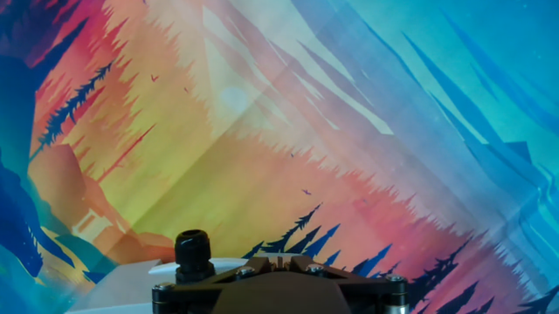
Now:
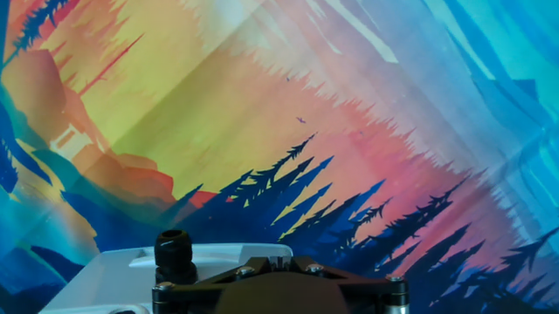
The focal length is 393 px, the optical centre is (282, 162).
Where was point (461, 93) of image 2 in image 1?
[457, 159]
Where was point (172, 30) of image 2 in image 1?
[182, 119]
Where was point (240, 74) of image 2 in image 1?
[247, 154]
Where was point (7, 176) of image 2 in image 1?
[33, 262]
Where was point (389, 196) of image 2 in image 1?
[396, 261]
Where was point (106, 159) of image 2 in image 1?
[127, 238]
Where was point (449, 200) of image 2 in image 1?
[454, 262]
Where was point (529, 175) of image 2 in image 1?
[531, 232]
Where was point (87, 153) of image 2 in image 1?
[108, 234]
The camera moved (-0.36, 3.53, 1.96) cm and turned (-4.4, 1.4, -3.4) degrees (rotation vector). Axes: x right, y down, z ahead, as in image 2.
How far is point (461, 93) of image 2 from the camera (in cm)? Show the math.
Same point in image 1: (457, 159)
Lens distortion: small
Without the rotation = (457, 159) rotated by (4.4, -1.4, 3.4) degrees = (447, 139)
Disparity in y = 139 - 93 = 46 px
Pixels from centre = 139 - 162 = -23 px
Depth = (focal length * move down - pixels from centre * move ahead) / disparity = (393 * 3.53 - (-23) * 1.96) / 46 = (1387.29 - (-45.08)) / 46 = 1432.37 / 46 = 31.1 cm
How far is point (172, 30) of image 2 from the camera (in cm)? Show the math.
Same point in image 1: (182, 119)
Lens distortion: small
Without the rotation = (182, 119) rotated by (4.4, -1.4, 3.4) degrees = (174, 81)
Disparity in y = 81 - 30 = 51 px
Pixels from centre = 81 - 162 = -81 px
Depth = (focal length * move down - pixels from centre * move ahead) / disparity = (393 * 3.53 - (-81) * 1.96) / 51 = (1387.29 - (-158.76)) / 51 = 1546.05 / 51 = 30.3 cm
